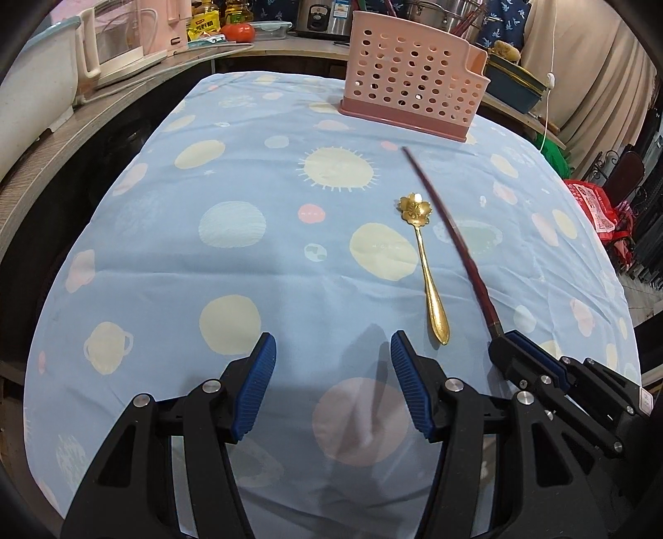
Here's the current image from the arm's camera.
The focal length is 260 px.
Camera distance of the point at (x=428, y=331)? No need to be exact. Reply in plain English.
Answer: The depth of the point at (x=428, y=331) is 14 cm.
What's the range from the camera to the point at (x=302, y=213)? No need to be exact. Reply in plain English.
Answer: As far as I can tell, the point at (x=302, y=213) is 18 cm from the camera.
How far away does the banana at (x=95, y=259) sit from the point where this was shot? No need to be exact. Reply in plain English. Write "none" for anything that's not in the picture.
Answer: none
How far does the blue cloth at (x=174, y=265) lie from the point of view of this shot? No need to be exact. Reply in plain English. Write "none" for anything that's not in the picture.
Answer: The camera sees the blue cloth at (x=174, y=265) at a depth of 14 cm.
